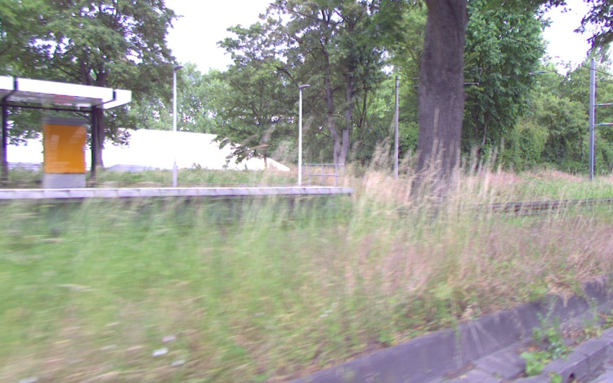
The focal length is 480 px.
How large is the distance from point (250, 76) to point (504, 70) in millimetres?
16481

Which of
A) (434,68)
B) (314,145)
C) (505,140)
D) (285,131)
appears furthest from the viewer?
(505,140)

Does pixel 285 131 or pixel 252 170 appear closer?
pixel 252 170

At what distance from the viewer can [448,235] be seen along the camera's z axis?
4.81 metres

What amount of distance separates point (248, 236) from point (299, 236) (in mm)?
492

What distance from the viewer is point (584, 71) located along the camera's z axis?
52240 mm

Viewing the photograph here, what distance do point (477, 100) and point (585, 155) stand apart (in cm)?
2274

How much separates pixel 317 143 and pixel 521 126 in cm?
1614

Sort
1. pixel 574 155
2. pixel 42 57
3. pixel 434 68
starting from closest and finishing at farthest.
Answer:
pixel 434 68
pixel 42 57
pixel 574 155

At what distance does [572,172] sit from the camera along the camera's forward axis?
42.9 meters

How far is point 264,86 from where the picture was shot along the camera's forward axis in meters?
23.2

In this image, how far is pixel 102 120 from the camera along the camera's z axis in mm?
22180

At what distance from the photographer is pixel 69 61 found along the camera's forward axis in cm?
2265

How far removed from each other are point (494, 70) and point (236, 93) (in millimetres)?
16112

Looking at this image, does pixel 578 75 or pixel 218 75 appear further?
pixel 578 75

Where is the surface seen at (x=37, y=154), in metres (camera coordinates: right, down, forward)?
(-7.88, -1.06, 14.18)

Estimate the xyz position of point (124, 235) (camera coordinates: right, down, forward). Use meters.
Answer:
(-1.25, 0.29, 3.34)

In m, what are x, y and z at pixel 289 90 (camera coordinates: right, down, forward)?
(-0.81, -4.75, 23.42)

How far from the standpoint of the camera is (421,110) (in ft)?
22.5

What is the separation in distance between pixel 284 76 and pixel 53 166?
12361mm

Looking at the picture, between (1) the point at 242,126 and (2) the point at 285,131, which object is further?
(2) the point at 285,131

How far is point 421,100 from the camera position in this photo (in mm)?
6835

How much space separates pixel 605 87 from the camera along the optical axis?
163 feet
